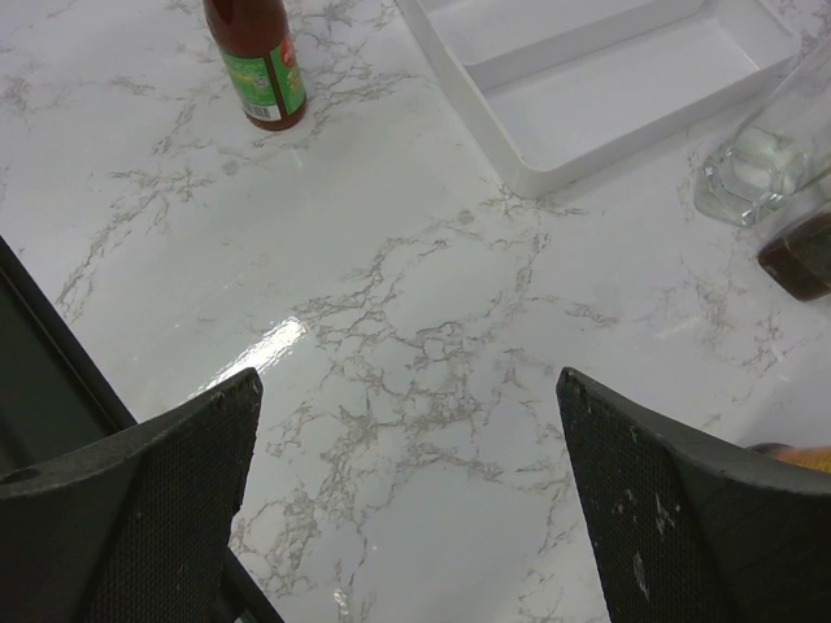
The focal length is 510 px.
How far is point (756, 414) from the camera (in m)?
0.362
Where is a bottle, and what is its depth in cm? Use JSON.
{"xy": [249, 29], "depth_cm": 32.6}
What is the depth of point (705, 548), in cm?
7.4
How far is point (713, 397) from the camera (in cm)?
36.5
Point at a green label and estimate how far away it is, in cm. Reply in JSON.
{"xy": [283, 57], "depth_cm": 35.9}
